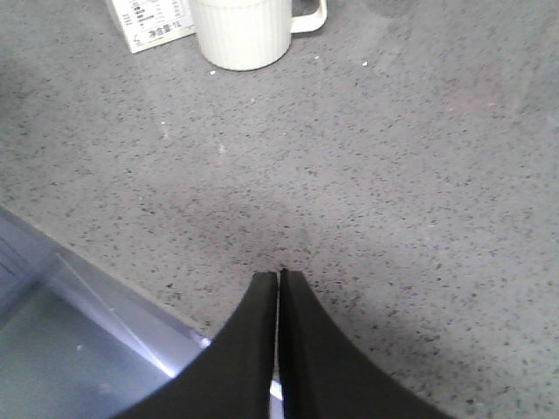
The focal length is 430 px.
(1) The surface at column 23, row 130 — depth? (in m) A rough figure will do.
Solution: 0.31
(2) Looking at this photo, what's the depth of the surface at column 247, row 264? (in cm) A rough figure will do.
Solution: 24
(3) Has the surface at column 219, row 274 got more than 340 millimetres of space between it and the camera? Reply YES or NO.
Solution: NO
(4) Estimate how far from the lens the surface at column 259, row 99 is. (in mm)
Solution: 318
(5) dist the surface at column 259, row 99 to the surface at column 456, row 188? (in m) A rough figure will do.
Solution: 0.15
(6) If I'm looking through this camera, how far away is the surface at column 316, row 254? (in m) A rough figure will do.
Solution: 0.24
